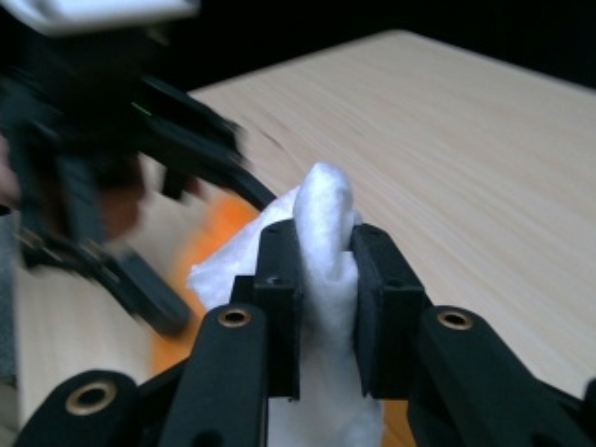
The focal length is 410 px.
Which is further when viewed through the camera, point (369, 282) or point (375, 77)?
point (375, 77)

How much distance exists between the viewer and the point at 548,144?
0.391 m

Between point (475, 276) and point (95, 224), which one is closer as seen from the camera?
point (95, 224)

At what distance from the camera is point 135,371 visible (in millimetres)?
239

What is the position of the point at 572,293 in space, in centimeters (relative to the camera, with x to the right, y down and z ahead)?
(17.4, 4.4, 26.3)

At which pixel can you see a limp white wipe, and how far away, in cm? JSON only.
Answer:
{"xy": [319, 280], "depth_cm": 8.6}

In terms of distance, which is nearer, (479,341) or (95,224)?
(479,341)

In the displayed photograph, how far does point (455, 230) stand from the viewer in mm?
313

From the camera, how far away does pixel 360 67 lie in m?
0.561

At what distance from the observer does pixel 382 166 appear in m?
0.380

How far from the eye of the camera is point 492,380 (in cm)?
5.4

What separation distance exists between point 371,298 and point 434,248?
23.7cm

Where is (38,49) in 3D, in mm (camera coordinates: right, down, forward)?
(-98, -65, 147)

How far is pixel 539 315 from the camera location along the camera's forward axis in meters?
0.252

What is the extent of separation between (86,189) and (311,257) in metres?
0.116

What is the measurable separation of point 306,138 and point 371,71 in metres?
0.191

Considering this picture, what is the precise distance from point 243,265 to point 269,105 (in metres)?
0.422

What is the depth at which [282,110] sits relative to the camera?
18.97 inches
